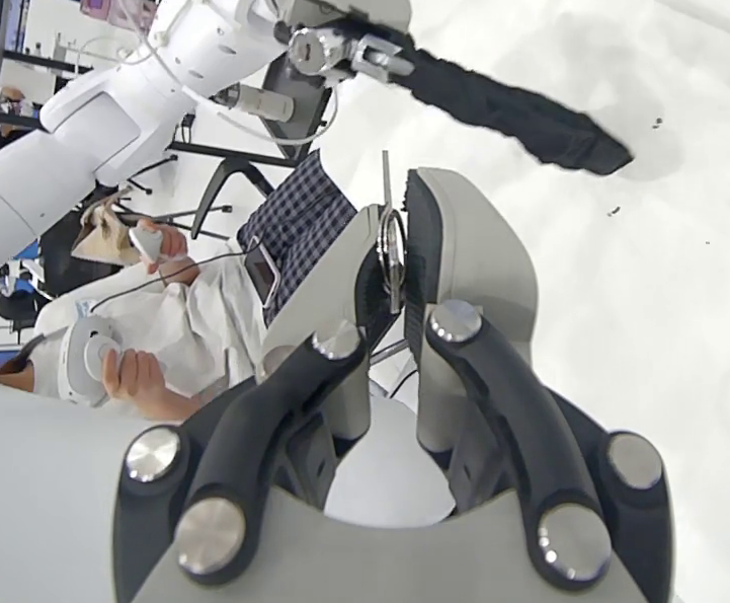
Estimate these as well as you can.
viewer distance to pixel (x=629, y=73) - 372 mm
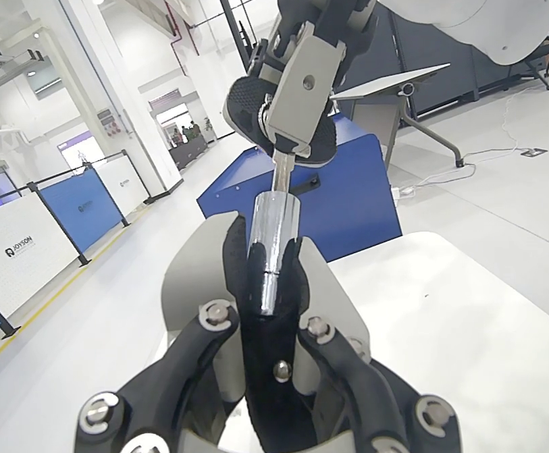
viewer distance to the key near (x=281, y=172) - 159 mm
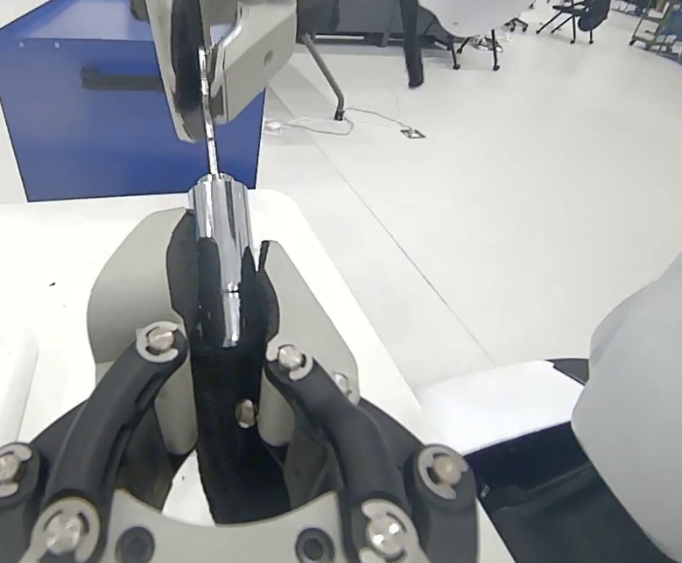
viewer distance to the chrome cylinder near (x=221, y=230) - 117 mm
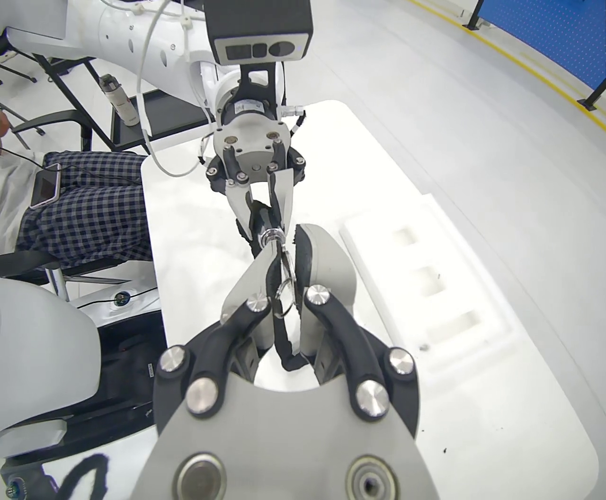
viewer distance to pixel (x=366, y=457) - 47 mm
